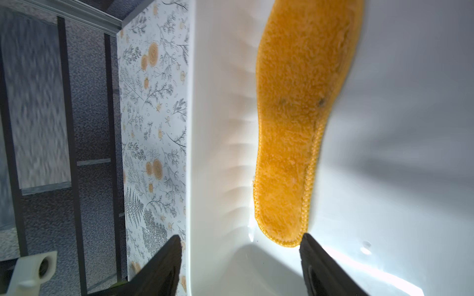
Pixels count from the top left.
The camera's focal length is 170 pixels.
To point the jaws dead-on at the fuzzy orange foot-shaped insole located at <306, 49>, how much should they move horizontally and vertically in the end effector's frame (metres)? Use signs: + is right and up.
0.050, 0.095
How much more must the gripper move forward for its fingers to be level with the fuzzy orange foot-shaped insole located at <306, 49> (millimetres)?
82
